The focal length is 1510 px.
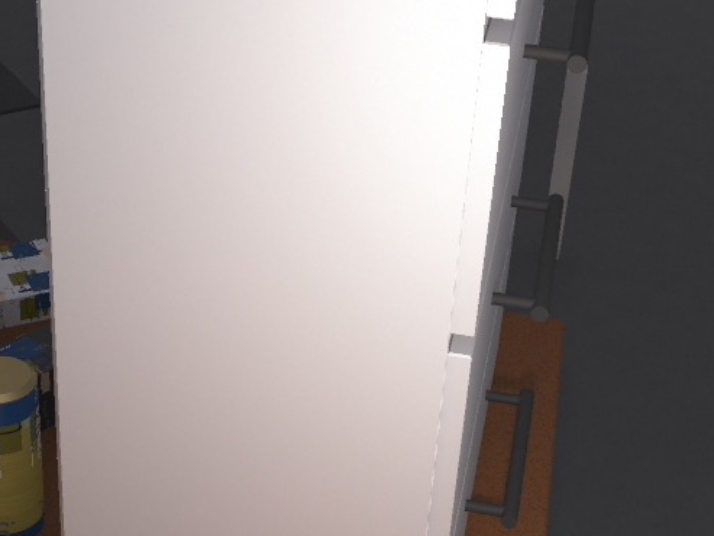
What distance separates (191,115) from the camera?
2.249 feet

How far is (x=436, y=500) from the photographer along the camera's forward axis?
2.586 feet

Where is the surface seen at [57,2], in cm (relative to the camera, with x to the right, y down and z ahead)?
(-13.3, -11.8, 66.9)

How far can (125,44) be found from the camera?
0.673m

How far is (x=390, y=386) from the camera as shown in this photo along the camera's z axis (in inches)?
29.20

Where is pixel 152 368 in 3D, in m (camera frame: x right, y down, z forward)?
(-0.103, 0.051, 0.763)

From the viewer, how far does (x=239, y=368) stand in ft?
2.470

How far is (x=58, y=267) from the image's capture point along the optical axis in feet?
2.433

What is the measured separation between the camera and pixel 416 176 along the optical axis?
0.681 meters

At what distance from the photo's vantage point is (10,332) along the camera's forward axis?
4.275ft

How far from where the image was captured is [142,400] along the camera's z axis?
77.4 cm

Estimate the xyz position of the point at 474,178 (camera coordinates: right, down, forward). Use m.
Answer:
(0.053, -0.041, 0.690)
